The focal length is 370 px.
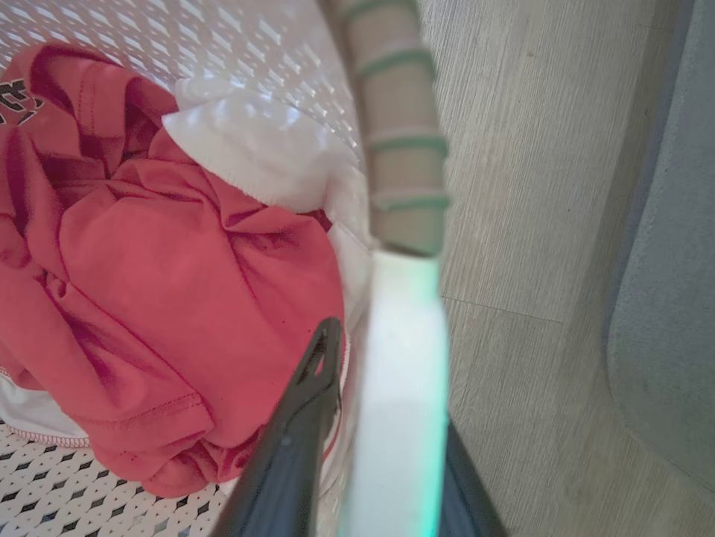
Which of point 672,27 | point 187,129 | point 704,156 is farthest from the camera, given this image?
point 672,27

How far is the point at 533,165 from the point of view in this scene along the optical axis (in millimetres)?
395

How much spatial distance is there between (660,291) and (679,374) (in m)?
0.055

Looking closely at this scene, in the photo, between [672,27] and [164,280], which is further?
[672,27]

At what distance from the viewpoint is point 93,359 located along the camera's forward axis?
169mm

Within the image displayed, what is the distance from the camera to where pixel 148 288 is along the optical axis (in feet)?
0.561

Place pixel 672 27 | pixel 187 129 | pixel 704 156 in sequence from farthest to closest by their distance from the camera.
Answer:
pixel 672 27 > pixel 704 156 > pixel 187 129

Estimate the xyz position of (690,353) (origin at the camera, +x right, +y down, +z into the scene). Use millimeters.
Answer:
(187, 48, 200)

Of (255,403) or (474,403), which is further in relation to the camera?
(474,403)

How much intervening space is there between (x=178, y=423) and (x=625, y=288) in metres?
0.306

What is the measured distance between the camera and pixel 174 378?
177 millimetres

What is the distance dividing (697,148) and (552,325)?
0.210 meters

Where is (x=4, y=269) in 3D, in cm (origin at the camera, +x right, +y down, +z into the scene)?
(-16.0, 0.1, 16.1)

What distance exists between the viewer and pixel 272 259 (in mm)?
178

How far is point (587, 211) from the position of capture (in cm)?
38.6

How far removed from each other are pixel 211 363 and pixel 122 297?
5.2 centimetres

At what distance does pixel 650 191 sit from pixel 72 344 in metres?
0.380

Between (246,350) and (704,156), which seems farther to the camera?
(704,156)

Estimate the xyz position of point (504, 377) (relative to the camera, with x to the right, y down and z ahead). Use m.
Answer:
(0.159, 0.117, 0.396)

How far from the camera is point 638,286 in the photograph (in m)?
0.255

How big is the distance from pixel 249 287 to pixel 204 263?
0.023 meters

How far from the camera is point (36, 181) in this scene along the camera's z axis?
175mm

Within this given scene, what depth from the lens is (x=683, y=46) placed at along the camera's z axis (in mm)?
279
